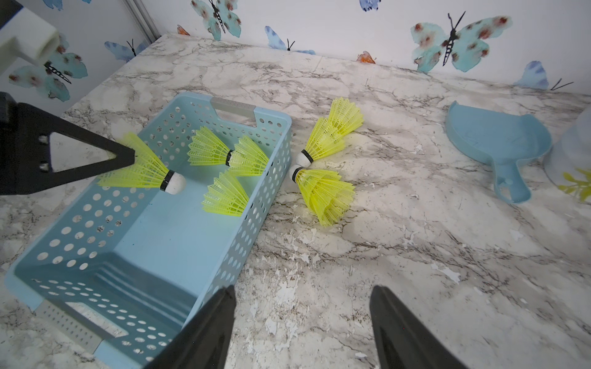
**Given the gripper's current pointing direction, how far ahead of the fingertips is the neon yellow shuttlecock near [226, 197] (centimetres)? Digits only.**
17.9

**If the gripper moves 60 centimetres in the direction it points, is it still short of the scoop, or not? Write 1 for yes and 0 for no.**
0

**Which way must you shift to be aligned with the neon yellow shuttlecock near [226, 197]: left or right?**
left

**Identify whether the pale blue storage box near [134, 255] is left or right of the gripper in the image.**
left

**How far ahead of the fingertips is the pale blue storage box, measured along the gripper's pointing direction (centimetres)? Digits only.**
15.4

**In which lateral direction, left or right, does the scoop sit relative to the gripper?**
right

